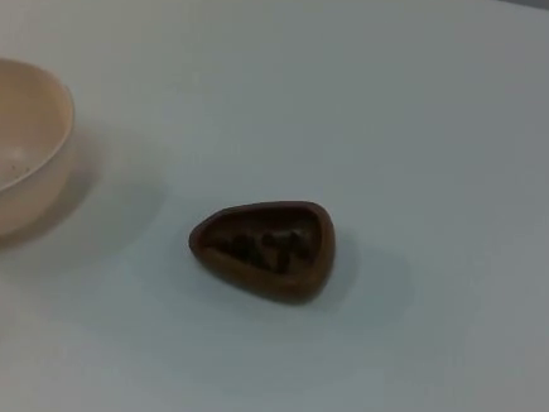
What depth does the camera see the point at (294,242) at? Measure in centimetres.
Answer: 50.1 cm.
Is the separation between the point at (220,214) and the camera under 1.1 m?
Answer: Yes
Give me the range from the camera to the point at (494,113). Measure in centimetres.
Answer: Depth: 61.8 cm.
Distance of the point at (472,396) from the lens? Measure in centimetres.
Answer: Around 43.7 cm.
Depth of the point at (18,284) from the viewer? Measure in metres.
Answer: Close to 0.497 m.
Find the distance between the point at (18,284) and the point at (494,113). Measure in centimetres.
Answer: ~38.0 cm
